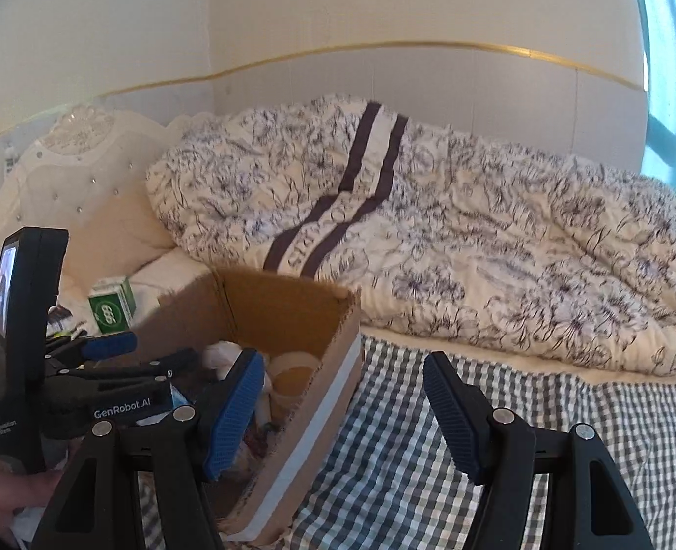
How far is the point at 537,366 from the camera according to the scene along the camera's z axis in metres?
0.36

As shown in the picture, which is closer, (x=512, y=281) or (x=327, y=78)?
(x=512, y=281)

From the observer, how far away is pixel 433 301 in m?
0.44

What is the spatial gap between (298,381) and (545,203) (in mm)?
616

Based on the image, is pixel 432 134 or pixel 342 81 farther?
pixel 342 81

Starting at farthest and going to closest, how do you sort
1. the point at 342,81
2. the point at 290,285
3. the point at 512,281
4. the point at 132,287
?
the point at 342,81 → the point at 132,287 → the point at 512,281 → the point at 290,285

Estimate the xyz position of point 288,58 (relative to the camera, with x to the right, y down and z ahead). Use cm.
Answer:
(-22.6, -95.7, 108.2)

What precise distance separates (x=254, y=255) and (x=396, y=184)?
0.39 meters

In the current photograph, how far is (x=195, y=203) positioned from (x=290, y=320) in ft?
1.65

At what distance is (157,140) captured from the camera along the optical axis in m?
1.06

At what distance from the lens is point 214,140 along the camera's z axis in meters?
0.76

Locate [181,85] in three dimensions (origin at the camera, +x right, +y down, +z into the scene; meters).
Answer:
(-0.793, -0.945, 1.155)

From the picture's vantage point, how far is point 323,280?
0.52m

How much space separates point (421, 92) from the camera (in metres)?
0.93

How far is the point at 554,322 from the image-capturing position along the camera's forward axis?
1.162 ft

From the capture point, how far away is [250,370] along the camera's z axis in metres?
0.10

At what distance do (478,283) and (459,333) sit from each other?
86 millimetres

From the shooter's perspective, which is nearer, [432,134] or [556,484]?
[556,484]

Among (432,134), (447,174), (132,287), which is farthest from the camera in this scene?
(432,134)

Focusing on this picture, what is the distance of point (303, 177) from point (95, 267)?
63.2 cm

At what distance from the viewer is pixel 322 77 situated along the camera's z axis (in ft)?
3.50

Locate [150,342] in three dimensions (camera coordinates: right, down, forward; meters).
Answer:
(-0.222, 0.079, 0.304)

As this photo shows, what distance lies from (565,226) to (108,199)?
1.45 metres
